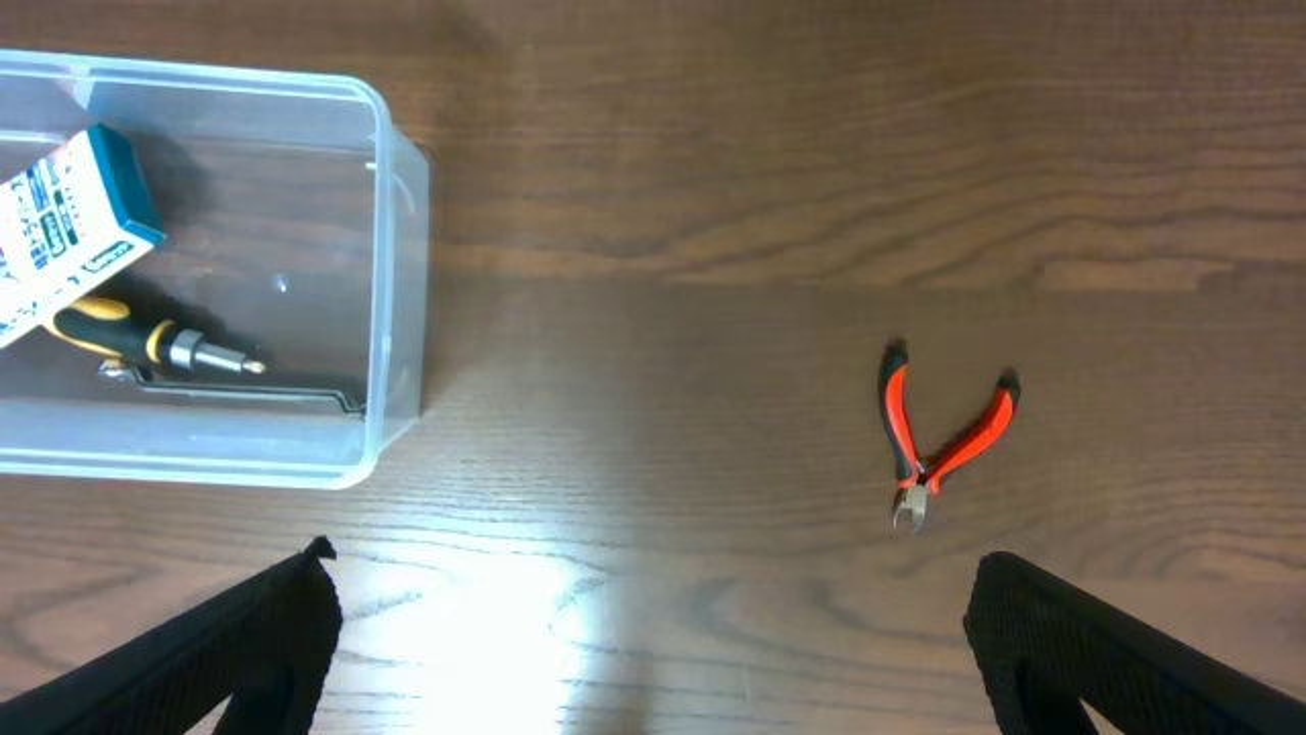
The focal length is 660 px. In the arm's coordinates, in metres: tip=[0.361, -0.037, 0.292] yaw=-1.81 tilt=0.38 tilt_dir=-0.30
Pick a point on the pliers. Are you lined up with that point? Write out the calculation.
Pliers: pixel (923, 476)
Going straight down, the gripper lands at: (637, 400)
Error right in the picture ≈ 0.173 m
Error up in the picture ≈ -0.045 m
Picture right, in the arm's axes = (cos(yaw), sin(yaw)) = (cos(-1.81), sin(-1.81)) = (-0.237, -0.972)
Picture up, in the arm's axes = (-sin(yaw), cos(yaw)) = (0.972, -0.237)
Move = error right · picture right + error up · picture up = 0.173 · (-0.237, -0.972) + (-0.045) · (0.972, -0.237) = (-0.085, -0.157) m
Goal = tip + move = (0.361, -0.037) + (-0.085, -0.157) = (0.276, -0.194) m
Distance to move = √((-0.085)² + (-0.157)²) = 0.179 m
Lined up (within 0.02 m)? 0.179 ≥ 0.02, so no
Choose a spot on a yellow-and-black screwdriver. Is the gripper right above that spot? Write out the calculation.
Yellow-and-black screwdriver: pixel (92, 325)
Going straight down, the gripper lands at: (637, 400)
Error right in the picture ≈ -0.303 m
Error up in the picture ≈ 0.044 m
Picture right, in the arm's axes = (cos(yaw), sin(yaw)) = (cos(-1.81), sin(-1.81)) = (-0.237, -0.972)
Picture up, in the arm's axes = (-sin(yaw), cos(yaw)) = (0.972, -0.237)
Move = error right · picture right + error up · picture up = -0.303 · (-0.237, -0.972) + 0.044 · (0.972, -0.237) = (0.115, 0.284) m
Goal = tip + move = (0.361, -0.037) + (0.115, 0.284) = (0.476, 0.247) m
Distance to move = √(0.115² + 0.284²) = 0.306 m
Lined up (within 0.02 m)? 0.306 ≥ 0.02, so no
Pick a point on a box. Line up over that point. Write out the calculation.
Box: pixel (288, 176)
Going straight down, the gripper lands at: (637, 400)
Error right in the picture ≈ -0.206 m
Error up in the picture ≈ 0.133 m
Picture right, in the arm's axes = (cos(yaw), sin(yaw)) = (cos(-1.81), sin(-1.81)) = (-0.237, -0.972)
Picture up, in the arm's axes = (-sin(yaw), cos(yaw)) = (0.972, -0.237)
Move = error right · picture right + error up · picture up = -0.206 · (-0.237, -0.972) + 0.133 · (0.972, -0.237) = (0.178, 0.169) m
Goal = tip + move = (0.361, -0.037) + (0.178, 0.169) = (0.539, 0.132) m
Distance to move = √(0.178² + 0.169²) = 0.245 m
Lined up already (within 0.02 m)? 0.245 ≥ 0.02, so no
